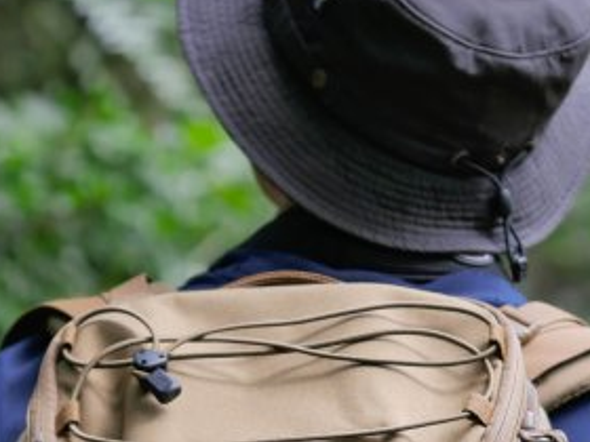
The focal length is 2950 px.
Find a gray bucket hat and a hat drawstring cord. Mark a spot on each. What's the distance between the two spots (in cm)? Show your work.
Gray bucket hat: at (403, 38), depth ≈ 164.6 cm
Hat drawstring cord: at (502, 213), depth ≈ 170.2 cm
Gap in the image plane ≈ 10.8 cm
Depth gap = 170.2 - 164.6 = 5.6 cm
Distance = √(gap in the image plane² + depth gap²) = √(10.8² + 5.6²) = 12.2 cm
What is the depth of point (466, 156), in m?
1.686
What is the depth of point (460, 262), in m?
1.725
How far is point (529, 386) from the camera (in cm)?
159.0
